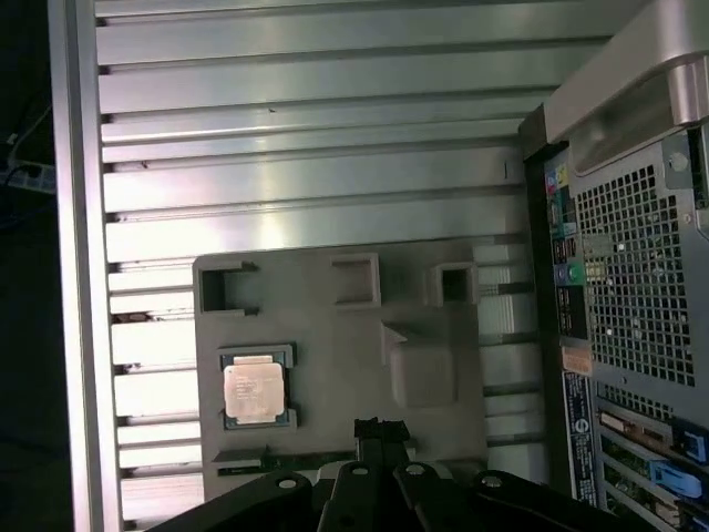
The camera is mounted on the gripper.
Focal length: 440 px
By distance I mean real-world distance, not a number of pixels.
As the crow flies, pixel [211, 55] to pixel [389, 270] is 223 mm.
As the crow flies, pixel [268, 114] to pixel [206, 321] is 170 mm.
As the crow flies, pixel [73, 313] to pixel [263, 464] is 188 mm.
The distance between the lens and pixel [73, 313] is 338 mm.
From the lens, pixel [211, 55] is about 348 mm away.
Pixel [389, 270] appears at a camera distance of 342 mm.
